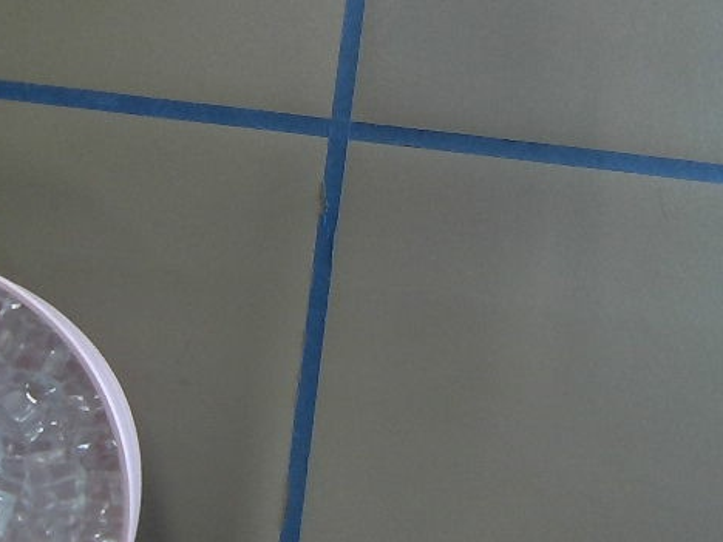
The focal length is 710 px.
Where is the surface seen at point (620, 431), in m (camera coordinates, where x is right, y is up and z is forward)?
(0.133, -0.083, 0.367)

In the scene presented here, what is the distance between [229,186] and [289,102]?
5.4 cm

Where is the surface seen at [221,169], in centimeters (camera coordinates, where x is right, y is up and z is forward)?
(-7.2, 5.3, 37.1)

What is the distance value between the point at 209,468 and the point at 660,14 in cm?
33.4

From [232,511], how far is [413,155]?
0.20 m

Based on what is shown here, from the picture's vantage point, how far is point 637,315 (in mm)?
369

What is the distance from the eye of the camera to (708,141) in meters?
0.37

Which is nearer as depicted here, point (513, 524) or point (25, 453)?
point (25, 453)

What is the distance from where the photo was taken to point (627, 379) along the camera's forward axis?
1.207 ft

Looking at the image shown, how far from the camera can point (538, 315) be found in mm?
369

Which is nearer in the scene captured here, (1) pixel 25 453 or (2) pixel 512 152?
(1) pixel 25 453

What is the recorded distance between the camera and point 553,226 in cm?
37.0

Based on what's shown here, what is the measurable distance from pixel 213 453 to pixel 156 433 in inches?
1.21

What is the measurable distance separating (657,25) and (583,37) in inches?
1.59

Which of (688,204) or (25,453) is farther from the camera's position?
(688,204)

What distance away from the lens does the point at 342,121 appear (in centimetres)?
37.2

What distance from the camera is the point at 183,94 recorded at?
372 mm

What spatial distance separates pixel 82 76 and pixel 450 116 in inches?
7.57

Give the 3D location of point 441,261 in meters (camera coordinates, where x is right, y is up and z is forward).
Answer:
(0.041, 0.005, 0.370)

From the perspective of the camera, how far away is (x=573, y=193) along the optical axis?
0.37 meters

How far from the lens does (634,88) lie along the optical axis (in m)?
0.37
